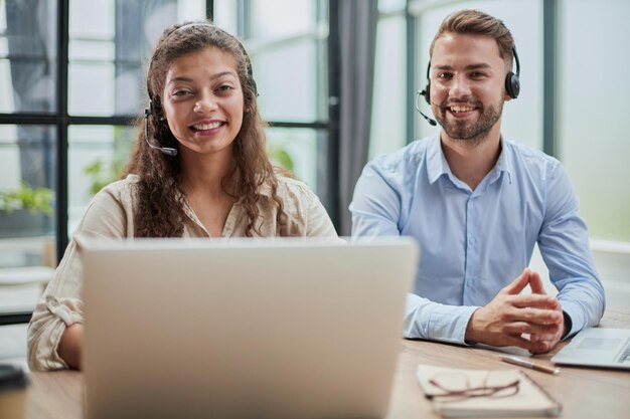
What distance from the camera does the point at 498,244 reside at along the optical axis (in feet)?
7.37

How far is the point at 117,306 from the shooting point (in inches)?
35.1

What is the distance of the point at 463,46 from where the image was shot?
7.30 feet

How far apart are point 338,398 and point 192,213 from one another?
93 cm

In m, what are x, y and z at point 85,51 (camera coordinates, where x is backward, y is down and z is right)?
(-3.79, -0.78, -1.14)

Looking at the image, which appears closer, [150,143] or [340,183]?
[150,143]

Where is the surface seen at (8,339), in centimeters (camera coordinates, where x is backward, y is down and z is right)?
(-364, 62, -146)

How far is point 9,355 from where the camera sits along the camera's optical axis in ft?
11.9

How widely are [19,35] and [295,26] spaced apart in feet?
5.01

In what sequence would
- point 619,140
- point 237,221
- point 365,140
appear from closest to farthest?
point 237,221, point 619,140, point 365,140

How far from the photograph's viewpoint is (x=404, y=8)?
4.41 metres

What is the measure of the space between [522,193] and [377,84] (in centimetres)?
245

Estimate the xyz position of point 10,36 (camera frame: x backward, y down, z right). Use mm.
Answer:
(-3625, -819, -1440)

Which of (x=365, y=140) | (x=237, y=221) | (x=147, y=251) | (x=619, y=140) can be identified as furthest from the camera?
(x=365, y=140)

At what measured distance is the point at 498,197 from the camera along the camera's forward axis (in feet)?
7.38

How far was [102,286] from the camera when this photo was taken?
88 cm

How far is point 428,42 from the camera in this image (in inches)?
170

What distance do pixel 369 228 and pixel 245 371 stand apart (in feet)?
4.06

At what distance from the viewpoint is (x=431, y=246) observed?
223 cm

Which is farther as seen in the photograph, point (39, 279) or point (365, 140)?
point (365, 140)

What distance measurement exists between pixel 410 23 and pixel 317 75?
61 centimetres

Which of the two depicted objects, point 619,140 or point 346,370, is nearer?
point 346,370

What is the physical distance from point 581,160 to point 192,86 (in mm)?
2200
